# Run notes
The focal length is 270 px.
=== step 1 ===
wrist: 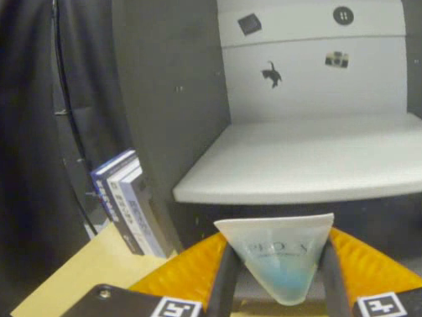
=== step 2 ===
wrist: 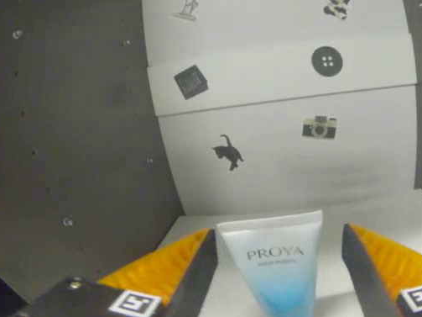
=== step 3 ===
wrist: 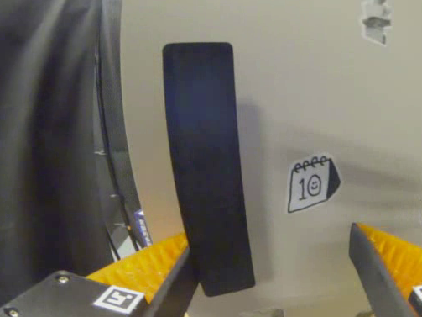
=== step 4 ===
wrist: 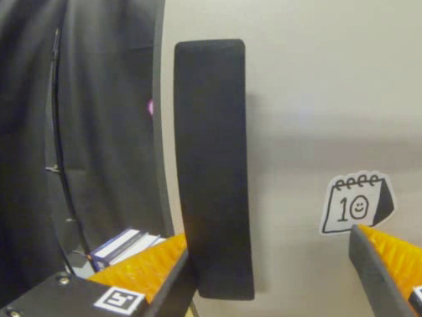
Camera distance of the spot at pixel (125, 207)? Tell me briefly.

Roughly 0.708 meters.

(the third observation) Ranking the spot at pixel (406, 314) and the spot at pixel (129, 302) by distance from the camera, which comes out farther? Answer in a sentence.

The spot at pixel (129, 302) lies farther out.

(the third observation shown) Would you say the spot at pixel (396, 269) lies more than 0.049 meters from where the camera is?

yes

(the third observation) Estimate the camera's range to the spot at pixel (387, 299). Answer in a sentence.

Its depth is about 0.076 meters.

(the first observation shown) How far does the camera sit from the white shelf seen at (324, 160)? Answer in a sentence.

The camera is 0.302 meters from the white shelf seen at (324, 160).

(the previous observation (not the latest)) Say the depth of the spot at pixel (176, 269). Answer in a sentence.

The depth is 0.111 meters.

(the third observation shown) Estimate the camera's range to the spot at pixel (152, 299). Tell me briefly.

Looks like 0.090 meters.

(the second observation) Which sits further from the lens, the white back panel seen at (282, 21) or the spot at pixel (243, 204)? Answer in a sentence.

The spot at pixel (243, 204) is farther.

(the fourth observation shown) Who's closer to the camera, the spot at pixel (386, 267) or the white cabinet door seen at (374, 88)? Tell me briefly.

The spot at pixel (386, 267).

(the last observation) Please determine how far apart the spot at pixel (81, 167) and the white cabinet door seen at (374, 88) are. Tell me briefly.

About 0.754 meters apart.

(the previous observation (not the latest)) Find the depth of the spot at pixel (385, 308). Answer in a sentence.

It's 0.076 meters away.

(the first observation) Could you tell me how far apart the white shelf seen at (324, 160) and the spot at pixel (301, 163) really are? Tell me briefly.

About 0.029 meters apart.

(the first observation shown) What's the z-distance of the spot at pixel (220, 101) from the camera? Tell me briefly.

Roughly 0.478 meters from the viewpoint.

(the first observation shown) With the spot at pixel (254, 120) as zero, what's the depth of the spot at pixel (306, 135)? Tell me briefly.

Just about -0.130 meters.

